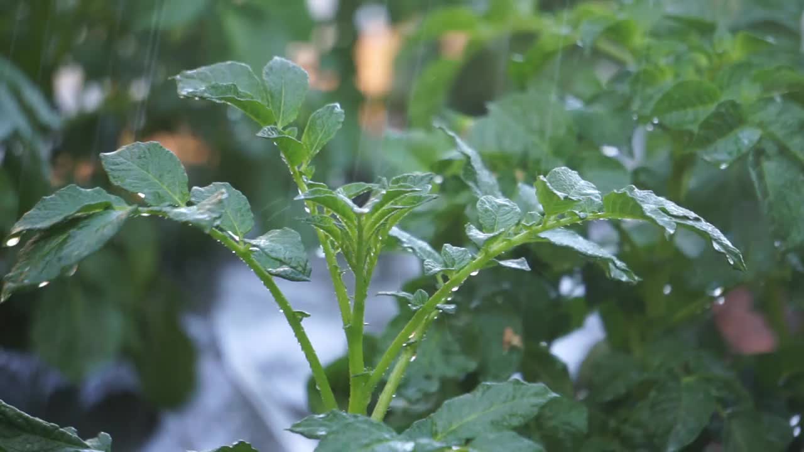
Query: Who's closer to the camera, the point at x=486, y=304 or the pale green leaf underside at x=148, y=173?
Result: the pale green leaf underside at x=148, y=173
Query: Camera distance of the green leaf at x=482, y=412 in cm? Roughly is fine.
Result: 68 centimeters
Query: Checking: how far is the point at x=619, y=132 from my camera right now in cm? Roughly is fine.
Result: 91 centimeters
Query: Please determine how far apart the green leaf at x=482, y=412 and the plant stalk at x=289, y=316 are. Report lengths in cm. Roughly is fine.
Result: 12 centimeters
Query: Give me the depth of the thick green stem at x=358, y=328. Report lengths in cm. Roughly is fine.
Result: 73 centimeters
Query: How far away from the viewer does the plant stalk at x=289, y=316 sit in cm? Roughly is fine.
Result: 73 centimeters
Query: I'd like the distance from the camera to the point at x=706, y=6. Report lengths in cm. Roughly is fine.
Result: 109 centimeters
Query: How far is the point at x=546, y=301 from me, looking through this camera in cm? Roughly is fine.
Result: 92 centimeters
